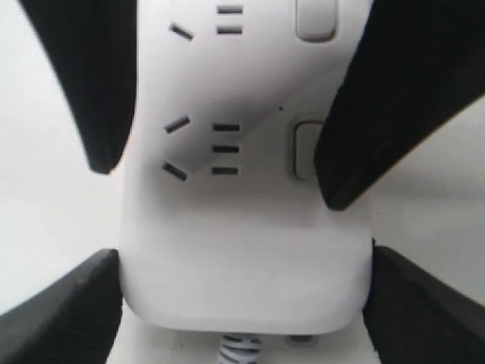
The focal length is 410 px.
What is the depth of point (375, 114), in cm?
7.7
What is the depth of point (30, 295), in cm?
14.4
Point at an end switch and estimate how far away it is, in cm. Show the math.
Position in the image: (302, 150)
Edges: (301, 179), (309, 120)
Size in the image = √((309 - 301)² + (179 - 120)²) = 60 px
Actual size ≈ 1.7 cm
Distance from the camera = focal length · actual size / size in the image = 410 · 1.7 / 60 = 11.6 cm
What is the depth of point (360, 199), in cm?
11.3
